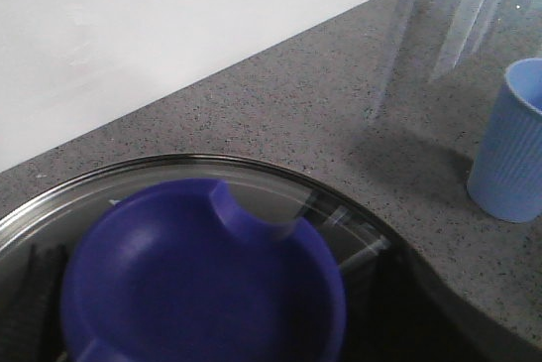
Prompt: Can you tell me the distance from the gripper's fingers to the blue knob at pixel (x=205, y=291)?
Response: Approx. 0.5 centimetres

